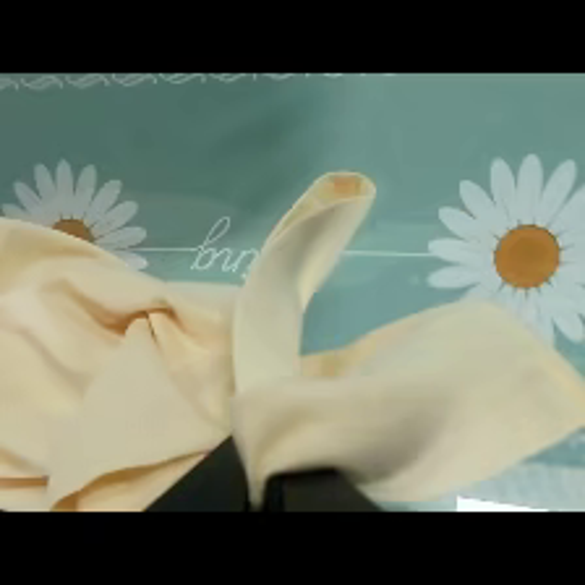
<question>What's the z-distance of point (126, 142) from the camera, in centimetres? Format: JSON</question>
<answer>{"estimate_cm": 44.0}</answer>
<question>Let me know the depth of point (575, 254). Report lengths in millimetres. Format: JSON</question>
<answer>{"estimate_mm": 392}</answer>
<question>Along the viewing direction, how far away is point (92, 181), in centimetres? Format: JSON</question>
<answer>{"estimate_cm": 45.2}</answer>
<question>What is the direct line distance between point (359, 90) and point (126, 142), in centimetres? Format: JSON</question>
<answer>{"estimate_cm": 17.0}</answer>
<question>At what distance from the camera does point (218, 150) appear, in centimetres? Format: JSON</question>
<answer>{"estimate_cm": 42.8}</answer>
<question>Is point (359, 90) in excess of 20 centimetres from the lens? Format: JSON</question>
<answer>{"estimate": true}</answer>
